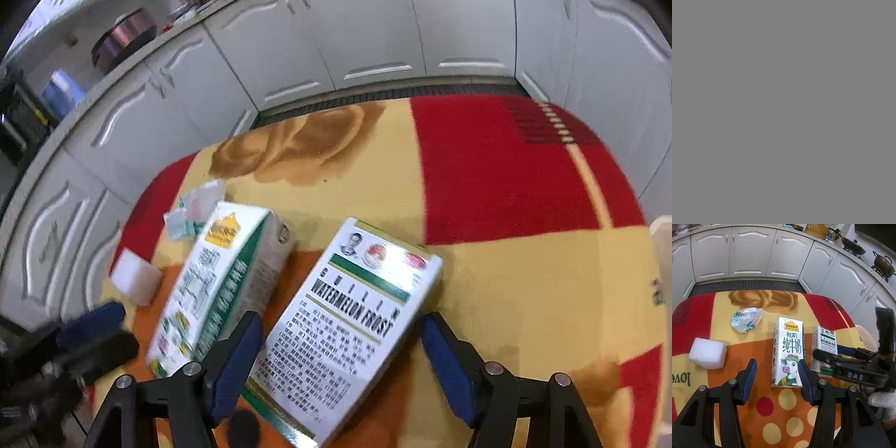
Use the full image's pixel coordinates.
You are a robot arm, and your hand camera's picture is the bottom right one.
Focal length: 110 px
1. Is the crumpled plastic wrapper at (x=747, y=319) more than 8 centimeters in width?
No.
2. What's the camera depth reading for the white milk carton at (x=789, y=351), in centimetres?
15.8 centimeters.
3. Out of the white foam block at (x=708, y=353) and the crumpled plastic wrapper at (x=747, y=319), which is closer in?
The white foam block.
